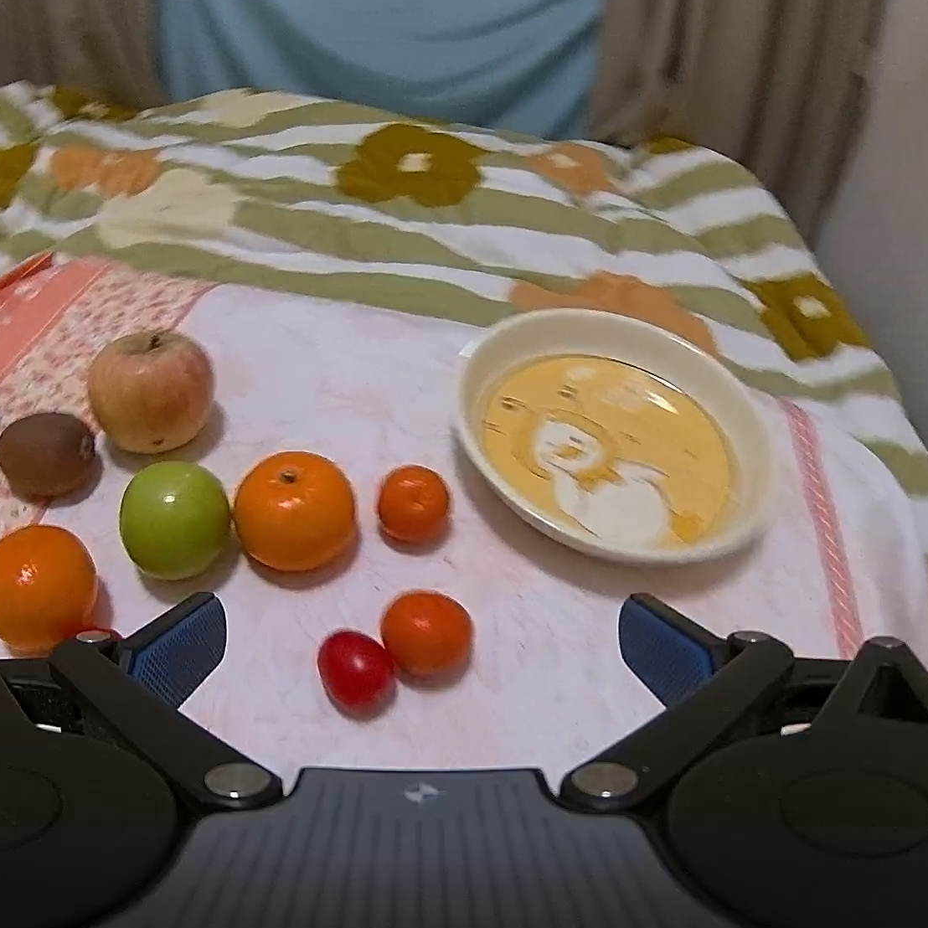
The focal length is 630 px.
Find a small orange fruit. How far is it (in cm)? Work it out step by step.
Location: (425, 634)
Edge pixels: (380, 636), (473, 636)
Apparent size = 473 - 380 = 93 px
Physical size ≈ 3.9 cm
Distance = focal length · physical size / apparent size = 630 · 3.9 / 93 = 26.4 cm
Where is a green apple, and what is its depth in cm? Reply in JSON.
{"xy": [174, 518], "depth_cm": 25.9}
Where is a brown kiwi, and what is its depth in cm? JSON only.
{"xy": [47, 456], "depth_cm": 29.2}
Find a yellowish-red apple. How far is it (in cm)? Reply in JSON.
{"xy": [150, 391], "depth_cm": 29.9}
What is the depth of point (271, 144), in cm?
106.0
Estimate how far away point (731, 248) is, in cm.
96.1
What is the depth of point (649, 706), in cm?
25.8
